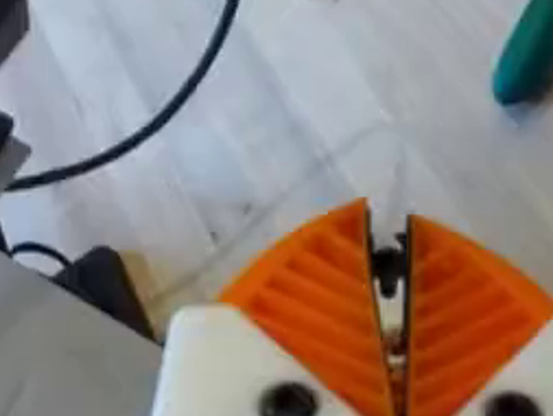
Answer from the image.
- viewer distance to the spot at pixel (527,399) (centimetres): 13.7
- viewer distance to the spot at pixel (276,99) (centimetres): 53.7
- viewer distance to the spot at pixel (508,64) (centimetres): 44.2
- viewer distance to the spot at pixel (40,82) (centimetres): 63.4
